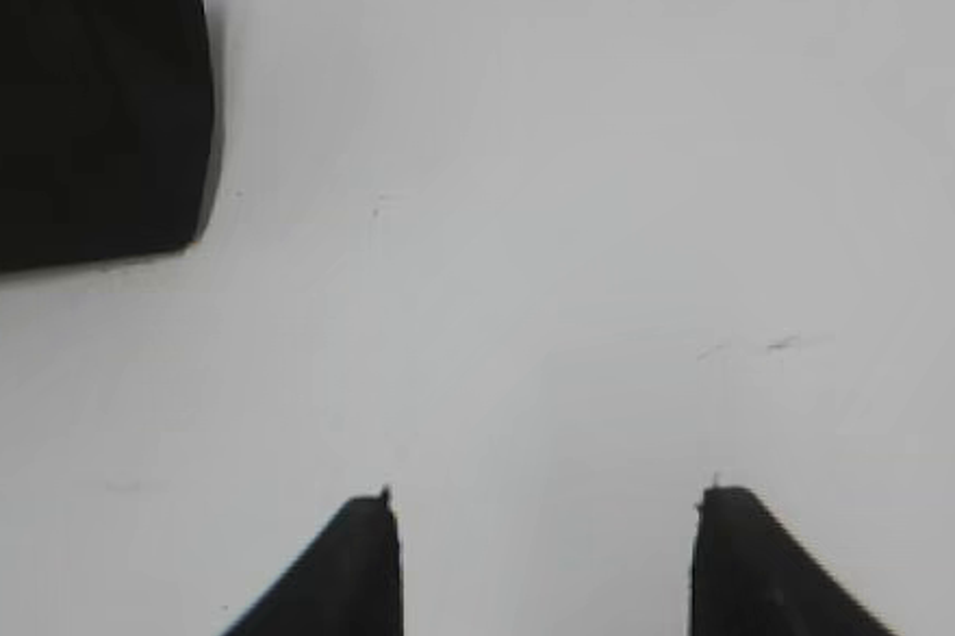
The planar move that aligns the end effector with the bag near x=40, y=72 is 15.9 centimetres to the left and 1.4 centimetres up.
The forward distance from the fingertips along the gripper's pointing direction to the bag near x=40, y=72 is 25.7 centimetres.
